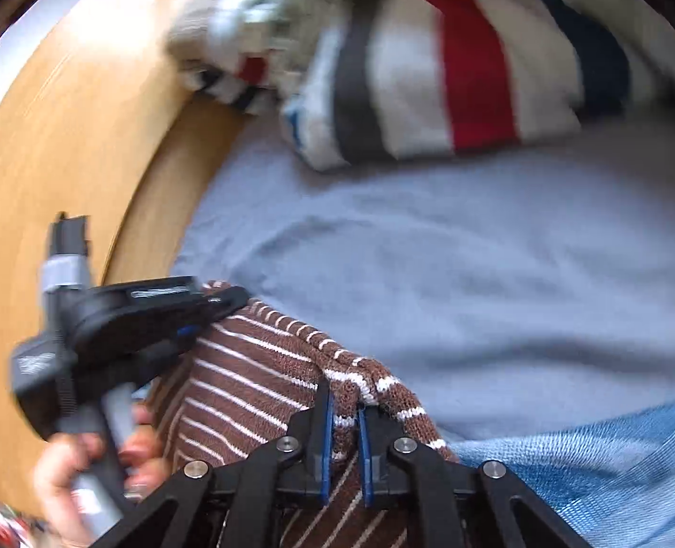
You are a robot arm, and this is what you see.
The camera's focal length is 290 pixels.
Depth estimate for the spot at (518,206), please. Report lengths in m. Reply in plain English.
Answer:
Its depth is about 0.152 metres.
Depth estimate for the spot at (346,394), please. Report lengths in m. Reply in plain English.
Answer:
Its depth is about 0.117 metres.
Depth estimate for the spot at (307,360), please. Report lengths in m. Reply in plain English.
Answer:
Its depth is about 0.146 metres.
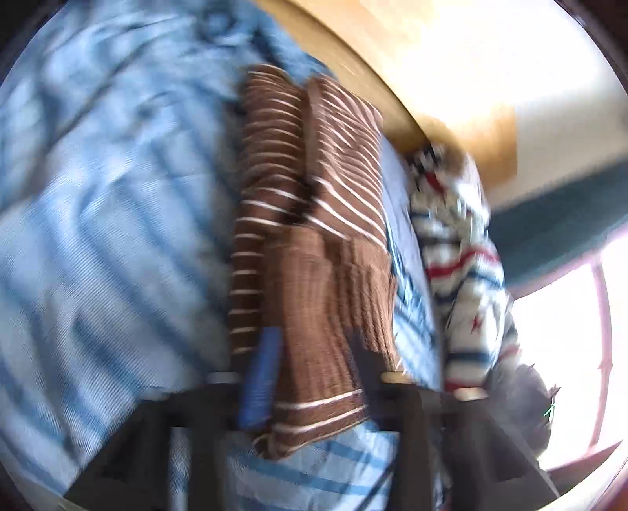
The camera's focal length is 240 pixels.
Depth estimate for the spot at (234,330), please. Report lengths in m. Reply in plain English.
Answer:
Its depth is about 0.144 metres.
Depth estimate for the spot at (244,188), please. Report lengths in m. Reply in plain English.
Answer:
Its depth is about 0.181 metres.
Depth estimate for the spot at (303,372), please. Report lengths in m. Reply in plain English.
Answer:
Its depth is about 0.125 metres.
